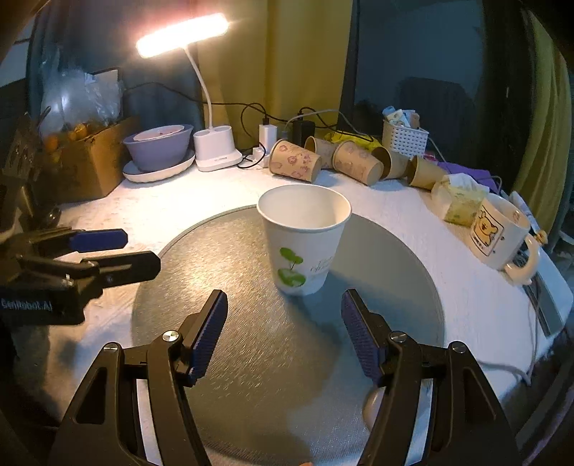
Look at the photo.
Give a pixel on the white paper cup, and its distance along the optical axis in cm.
column 305, row 240, 14.9 cm
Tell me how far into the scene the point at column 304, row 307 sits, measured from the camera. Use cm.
18.7
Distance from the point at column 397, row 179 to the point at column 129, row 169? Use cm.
60.5
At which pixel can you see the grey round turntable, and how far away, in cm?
column 251, row 376, 13.5 cm
